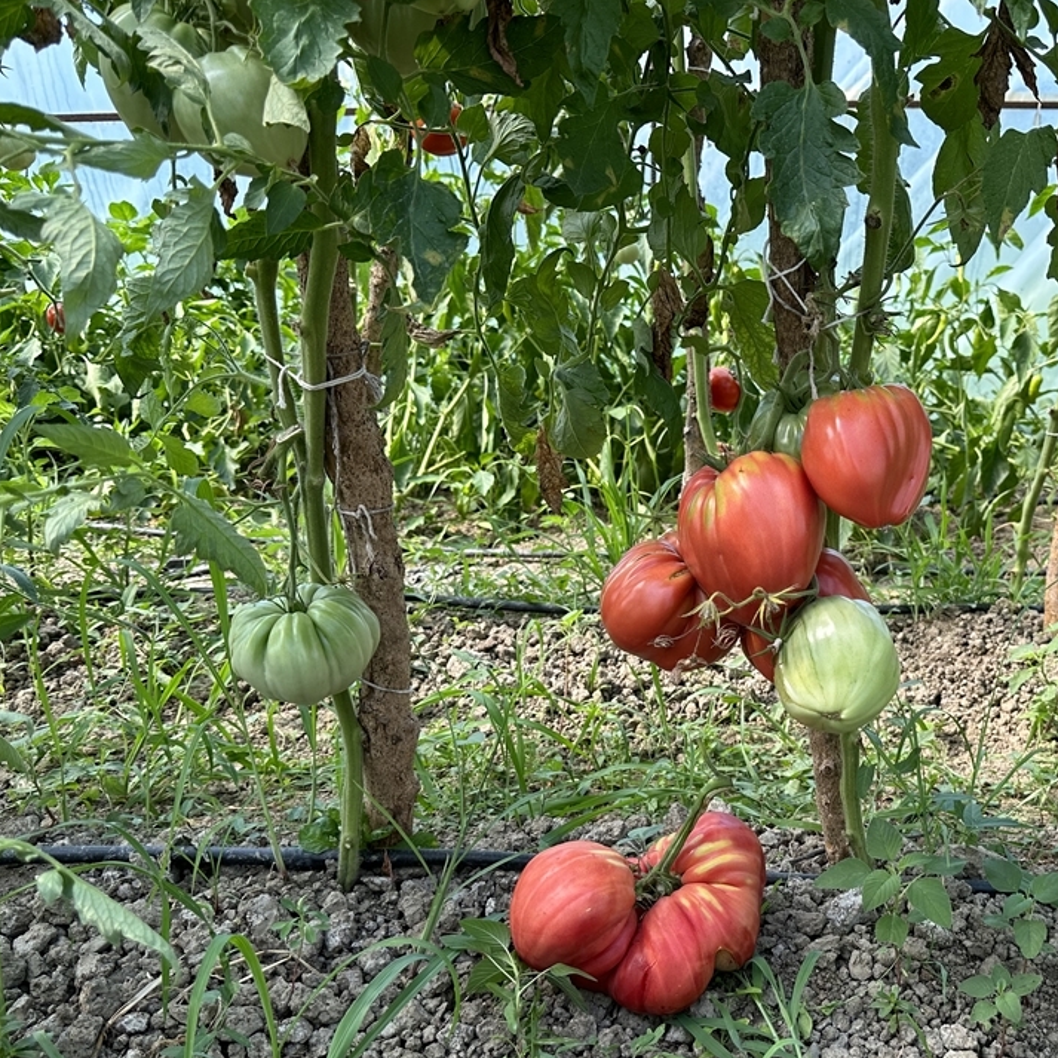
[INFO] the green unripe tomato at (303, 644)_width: 8.0 centimeters.
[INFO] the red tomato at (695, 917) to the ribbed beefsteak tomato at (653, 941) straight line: 2.5 centimeters.
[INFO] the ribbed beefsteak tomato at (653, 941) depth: 90.6 centimeters.
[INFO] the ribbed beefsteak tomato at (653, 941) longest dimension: 13.5 centimeters.
